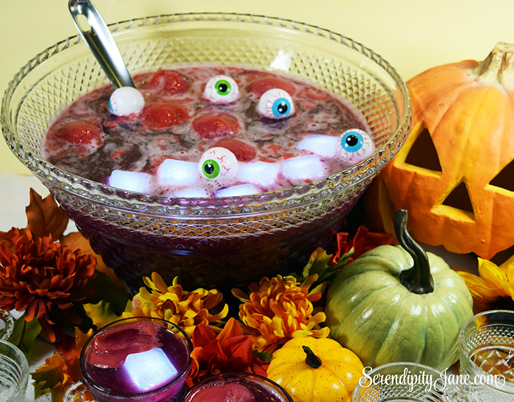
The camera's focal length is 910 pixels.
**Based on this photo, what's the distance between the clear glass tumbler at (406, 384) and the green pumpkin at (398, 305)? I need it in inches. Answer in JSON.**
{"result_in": 2.6}

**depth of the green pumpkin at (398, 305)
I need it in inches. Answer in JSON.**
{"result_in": 28.1}

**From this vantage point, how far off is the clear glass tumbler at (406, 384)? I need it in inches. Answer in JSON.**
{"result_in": 26.8}

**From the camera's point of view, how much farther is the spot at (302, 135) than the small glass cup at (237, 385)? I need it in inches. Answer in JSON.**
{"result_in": 6.7}

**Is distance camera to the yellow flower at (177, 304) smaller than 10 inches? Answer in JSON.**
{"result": false}

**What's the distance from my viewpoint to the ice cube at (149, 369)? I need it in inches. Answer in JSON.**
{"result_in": 24.9}

